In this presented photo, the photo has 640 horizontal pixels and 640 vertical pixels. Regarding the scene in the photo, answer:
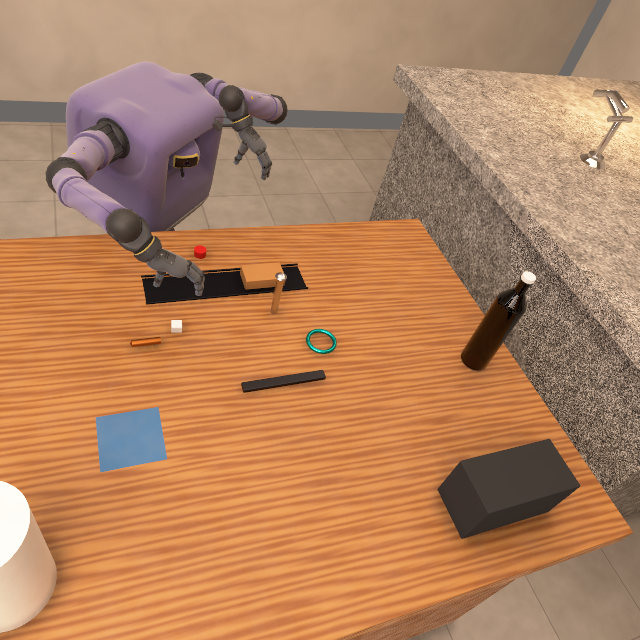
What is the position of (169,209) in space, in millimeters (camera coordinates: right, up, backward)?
(-514, 378, -1828)

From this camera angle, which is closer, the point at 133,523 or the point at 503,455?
the point at 133,523

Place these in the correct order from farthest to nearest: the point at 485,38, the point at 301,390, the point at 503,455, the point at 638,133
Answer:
1. the point at 485,38
2. the point at 638,133
3. the point at 301,390
4. the point at 503,455

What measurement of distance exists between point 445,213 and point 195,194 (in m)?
1.25

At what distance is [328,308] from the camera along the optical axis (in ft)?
5.18

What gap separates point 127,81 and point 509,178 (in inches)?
56.46

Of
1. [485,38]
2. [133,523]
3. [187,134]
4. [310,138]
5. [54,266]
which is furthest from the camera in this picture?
[485,38]

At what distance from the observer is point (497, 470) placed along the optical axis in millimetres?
1153

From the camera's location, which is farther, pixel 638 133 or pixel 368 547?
pixel 638 133

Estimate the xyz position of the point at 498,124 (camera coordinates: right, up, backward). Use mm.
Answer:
(813, 891, -2437)

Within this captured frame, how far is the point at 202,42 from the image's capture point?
3.84 metres

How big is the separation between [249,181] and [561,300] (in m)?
2.33

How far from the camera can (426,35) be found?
4.36 meters

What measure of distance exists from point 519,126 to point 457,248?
619mm

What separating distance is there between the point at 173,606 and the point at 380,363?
0.77 meters

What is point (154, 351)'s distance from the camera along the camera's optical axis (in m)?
1.35

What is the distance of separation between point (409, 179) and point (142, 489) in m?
2.23

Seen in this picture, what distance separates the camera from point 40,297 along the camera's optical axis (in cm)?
139.0

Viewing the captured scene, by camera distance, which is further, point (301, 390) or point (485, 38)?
point (485, 38)

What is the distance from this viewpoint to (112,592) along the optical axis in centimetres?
97.5

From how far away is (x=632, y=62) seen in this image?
13.934ft

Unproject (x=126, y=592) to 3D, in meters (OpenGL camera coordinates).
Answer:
(-0.354, -0.499, -0.979)

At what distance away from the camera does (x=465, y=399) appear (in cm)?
145.1
